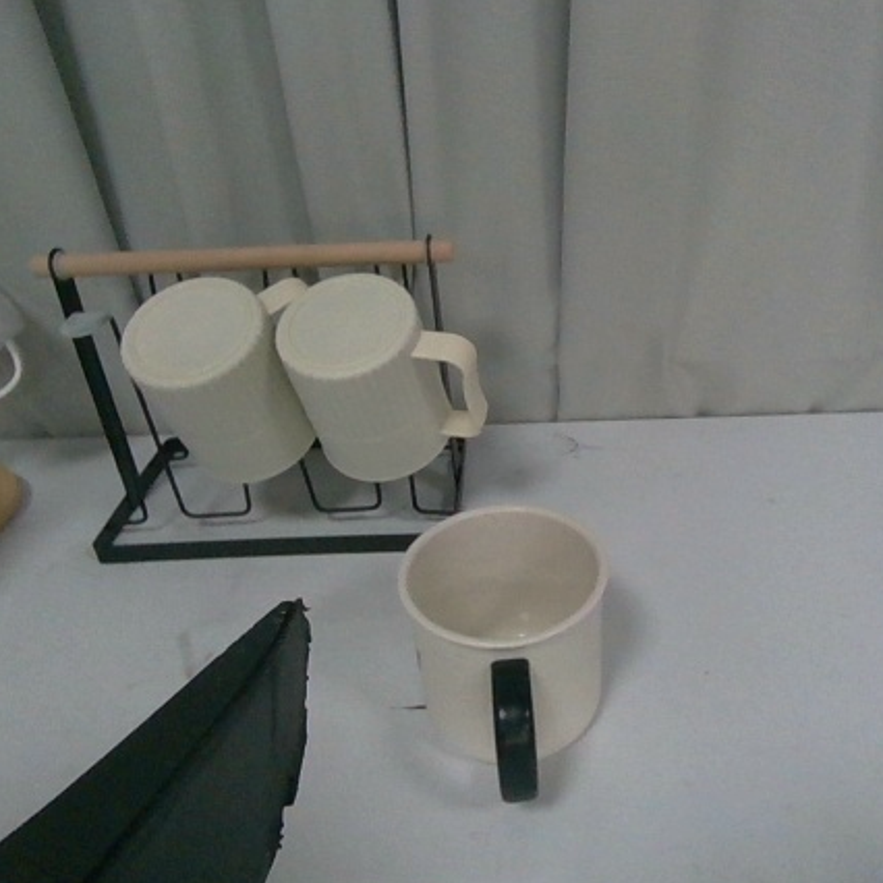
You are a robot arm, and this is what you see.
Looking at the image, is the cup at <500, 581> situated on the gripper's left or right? From what I can see, left.
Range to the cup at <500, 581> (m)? Looks like 0.433 metres.
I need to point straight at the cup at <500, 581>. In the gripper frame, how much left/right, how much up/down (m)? Move 0.033 metres left and 0.220 metres down.
